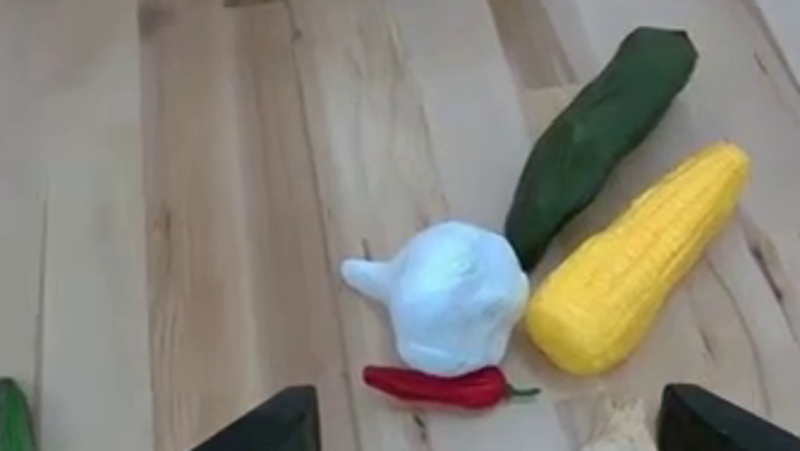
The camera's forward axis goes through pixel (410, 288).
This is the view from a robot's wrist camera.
**Find the displacement vector from the gripper fingertips to the small red chili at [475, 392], in m, with components along the camera axes, x right, y down, z forward.**
(0.010, 0.019, 0.181)

**In m, what are the coordinates of the yellow corn cob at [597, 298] in a camera-aligned frame (x right, y down, z forward) whose origin is the gripper's fingertip point?**
(0.054, -0.016, 0.172)

**Give the coordinates of the small cream garlic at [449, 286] relative to where the fingertips meet when the gripper is closed, in m, camera axes x right, y down, z forward.**
(-0.001, -0.020, 0.156)

**Express the dark cucumber's location in a fingertip-centered frame whose axes match the camera (x right, y down, z forward). Units: m.**
(0.065, -0.087, 0.211)

